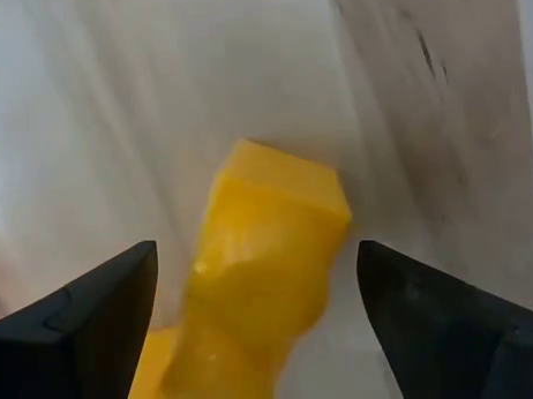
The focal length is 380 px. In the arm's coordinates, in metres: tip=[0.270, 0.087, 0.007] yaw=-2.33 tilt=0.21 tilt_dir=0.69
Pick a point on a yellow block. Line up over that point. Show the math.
Yellow block: pixel (265, 261)
Where the gripper would land: (261, 259)
Gap right in the picture ≈ 0.003 m
Gap up in the picture ≈ 0.011 m
Picture right, in the arm's axes = (cos(yaw), sin(yaw)) = (cos(-2.33), sin(-2.33)) = (-0.688, -0.725)
Picture up, in the arm's axes = (-sin(yaw), cos(yaw)) = (0.725, -0.688)
Move = gap right × picture right + gap up × picture up = 0.003 × (-0.688, -0.725) + 0.011 × (0.725, -0.688) = (0.006, -0.010) m
Goal = tip + move = (0.270, 0.087) + (0.006, -0.010) = (0.276, 0.077) m
Length of the move = √(0.006² + (-0.010)²) = 0.012 m
Lined up before the move (within 0.02 m)? 0.012 < 0.02, so yes
